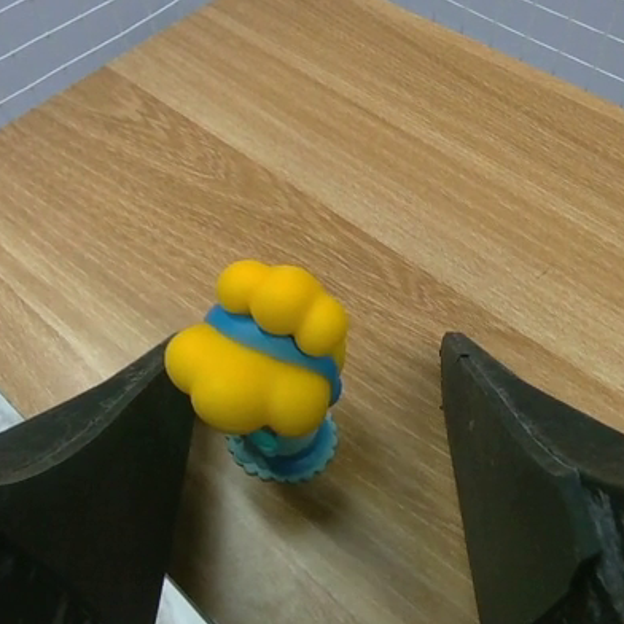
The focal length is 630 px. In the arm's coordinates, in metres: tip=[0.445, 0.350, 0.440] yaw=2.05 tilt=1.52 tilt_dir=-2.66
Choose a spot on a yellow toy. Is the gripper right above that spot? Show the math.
Yellow toy: at (260, 365)
Going straight down, the gripper lands at: (319, 359)
Offset right in the picture: about -0.007 m
Offset up in the picture: about -0.027 m
Picture right, in the arm's axes = (cos(yaw), sin(yaw)) = (cos(2.05), sin(2.05)) = (-0.461, 0.887)
Picture up, in the arm's axes = (-sin(yaw), cos(yaw)) = (-0.887, -0.461)
Move = offset right * picture right + offset up * picture up = -0.007 * (-0.461, 0.887) + (-0.027) * (-0.887, -0.461) = (0.027, 0.006) m
Target = tip + move = (0.445, 0.350) + (0.027, 0.006) = (0.472, 0.356) m
Distance to move = sqrt(0.027^2 + 0.006^2) = 0.028 m
Lined up (within 0.02 m)? 0.028 >= 0.02, so no
